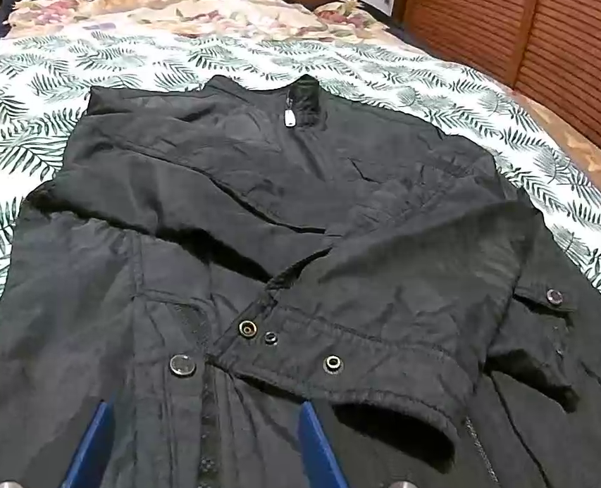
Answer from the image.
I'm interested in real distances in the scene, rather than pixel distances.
The distance separating the spot at pixel [509, 412] and the spot at pixel [516, 441] is roughly 0.8 in.
The nearer to the camera, of the spot at pixel [308, 438] and the spot at pixel [284, 134], is the spot at pixel [308, 438].
The image puts the spot at pixel [309, 98] at a depth of 22.0 in.
In this image, the depth of the spot at pixel [519, 147] is roughly 27.2 in.
Seen from the camera, of the spot at pixel [509, 412] and the spot at pixel [102, 380] the further one is the spot at pixel [509, 412].
